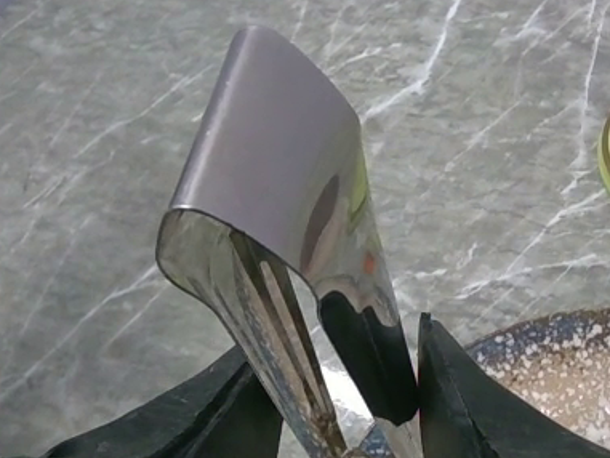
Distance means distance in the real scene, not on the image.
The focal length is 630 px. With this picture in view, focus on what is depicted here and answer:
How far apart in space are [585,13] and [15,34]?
530 millimetres

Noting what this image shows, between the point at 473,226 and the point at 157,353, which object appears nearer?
the point at 473,226

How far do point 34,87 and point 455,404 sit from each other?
0.589 meters

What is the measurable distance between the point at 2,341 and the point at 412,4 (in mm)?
386

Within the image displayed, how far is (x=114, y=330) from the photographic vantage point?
424 millimetres

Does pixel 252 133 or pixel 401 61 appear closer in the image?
pixel 252 133

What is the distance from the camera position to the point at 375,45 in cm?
47.6

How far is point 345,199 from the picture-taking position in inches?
4.30

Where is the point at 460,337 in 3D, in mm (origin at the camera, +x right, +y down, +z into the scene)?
(86, 60, 338)

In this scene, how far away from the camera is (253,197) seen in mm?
93

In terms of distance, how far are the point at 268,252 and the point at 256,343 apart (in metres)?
0.016

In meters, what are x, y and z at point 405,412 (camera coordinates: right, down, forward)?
(0.021, 0.039, 0.130)

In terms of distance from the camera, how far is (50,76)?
59.6 cm

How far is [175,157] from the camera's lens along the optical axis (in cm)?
48.6

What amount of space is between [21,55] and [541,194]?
0.506 metres

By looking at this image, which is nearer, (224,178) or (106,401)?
(224,178)

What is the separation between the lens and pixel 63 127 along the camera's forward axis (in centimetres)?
55.2

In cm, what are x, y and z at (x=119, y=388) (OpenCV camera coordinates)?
(-11.4, 9.9, 39.9)

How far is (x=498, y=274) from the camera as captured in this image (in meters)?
0.349

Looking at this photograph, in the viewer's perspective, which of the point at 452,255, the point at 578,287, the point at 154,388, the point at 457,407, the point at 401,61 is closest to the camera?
the point at 457,407

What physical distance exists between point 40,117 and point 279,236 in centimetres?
53.2

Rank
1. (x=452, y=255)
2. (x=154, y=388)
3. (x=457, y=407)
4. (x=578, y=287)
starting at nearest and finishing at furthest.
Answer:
(x=457, y=407), (x=578, y=287), (x=452, y=255), (x=154, y=388)

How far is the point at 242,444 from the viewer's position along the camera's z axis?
0.337 feet
